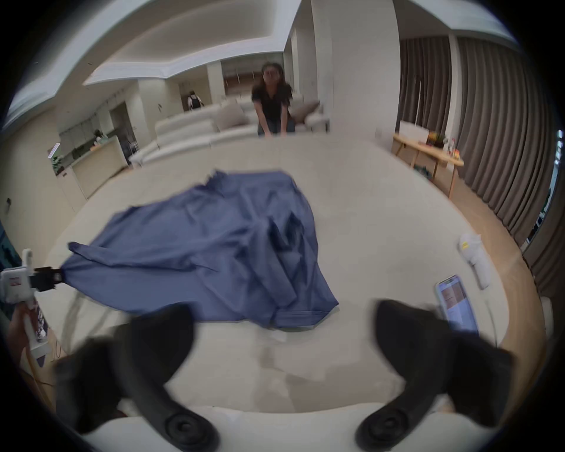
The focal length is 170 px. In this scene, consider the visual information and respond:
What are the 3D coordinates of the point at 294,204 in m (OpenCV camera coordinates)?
(0.022, -0.039, 0.303)

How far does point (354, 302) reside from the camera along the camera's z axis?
0.200 m

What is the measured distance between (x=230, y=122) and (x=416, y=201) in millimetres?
2225

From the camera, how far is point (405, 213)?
1.029 feet

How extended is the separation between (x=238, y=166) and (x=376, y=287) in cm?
51.5

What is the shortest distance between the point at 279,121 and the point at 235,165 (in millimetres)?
1258

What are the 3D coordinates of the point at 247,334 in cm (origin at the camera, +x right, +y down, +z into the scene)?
(-4.3, 13.6, 18.0)

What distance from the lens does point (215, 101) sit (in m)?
4.221

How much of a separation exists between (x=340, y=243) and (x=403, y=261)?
4.66 inches

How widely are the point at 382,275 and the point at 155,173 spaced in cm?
90.9

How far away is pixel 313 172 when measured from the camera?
18.06 inches

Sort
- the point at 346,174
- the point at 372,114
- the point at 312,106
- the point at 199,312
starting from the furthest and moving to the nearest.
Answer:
the point at 312,106 > the point at 372,114 > the point at 346,174 > the point at 199,312

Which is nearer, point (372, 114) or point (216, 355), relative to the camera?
point (216, 355)

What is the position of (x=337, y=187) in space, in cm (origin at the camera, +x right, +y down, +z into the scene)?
(13.9, -9.8, 39.7)

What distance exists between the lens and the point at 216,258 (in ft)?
0.793

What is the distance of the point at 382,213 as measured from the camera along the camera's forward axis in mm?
318

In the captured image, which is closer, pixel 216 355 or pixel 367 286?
pixel 216 355

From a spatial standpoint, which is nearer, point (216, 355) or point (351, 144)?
point (216, 355)

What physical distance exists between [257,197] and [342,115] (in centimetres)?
163.0

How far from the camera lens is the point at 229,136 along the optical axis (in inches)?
64.72

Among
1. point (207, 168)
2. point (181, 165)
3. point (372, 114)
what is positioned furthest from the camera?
point (372, 114)

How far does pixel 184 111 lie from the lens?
4.851m

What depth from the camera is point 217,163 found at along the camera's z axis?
572mm
